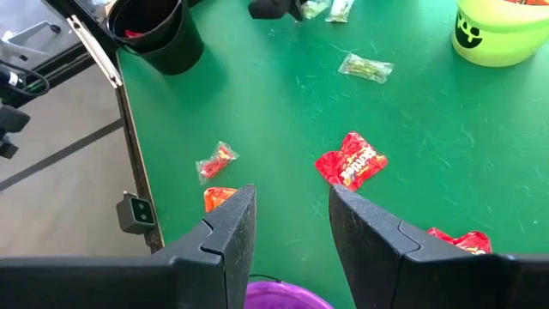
Splitting the picture with one vertical line so the red packet at (x=473, y=241) and the red candy pack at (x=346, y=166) land on different sides, which side gets the red packet at (x=473, y=241): left or right?
1. left
2. right

2.

If you crop this photo a little at a time from the bottom edge, which of the red candy pack or the red packet at (x=473, y=241) gets cut off first?
1. the red packet
2. the red candy pack

1.

Suppose the image is mirrored top-to-bottom; is the red candy pack then positioned lower in it than the red packet at (x=473, y=241)?
1. yes
2. no

1.

If this photo were flipped top-to-bottom, on which side of centre would the red packet at (x=473, y=241) be: right or left?
1. left
2. right

2.

If someone said the camera shows the red candy pack on the gripper's right, would you disagree or agree?
1. agree
2. disagree

1.

